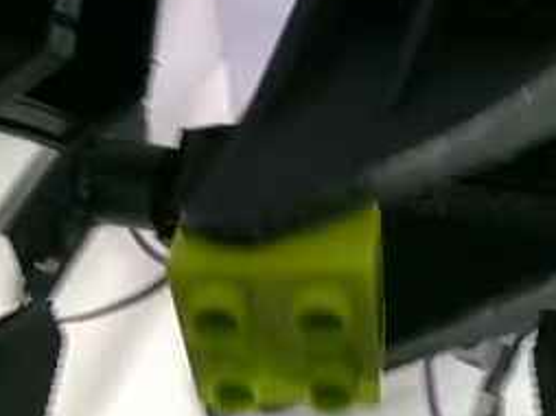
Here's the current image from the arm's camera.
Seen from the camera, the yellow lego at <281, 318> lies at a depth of 12.6 centimetres.
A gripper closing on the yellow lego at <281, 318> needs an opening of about 3.0 centimetres.
